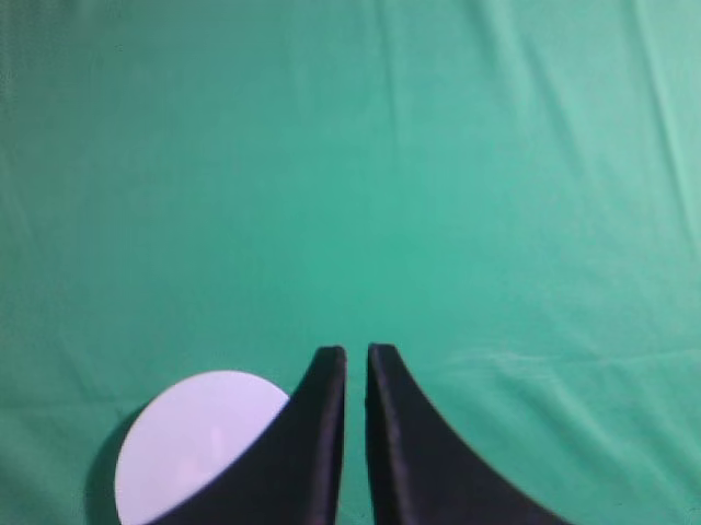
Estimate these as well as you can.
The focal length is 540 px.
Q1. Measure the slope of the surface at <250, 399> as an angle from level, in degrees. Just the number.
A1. 6

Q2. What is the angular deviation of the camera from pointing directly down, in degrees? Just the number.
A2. 14

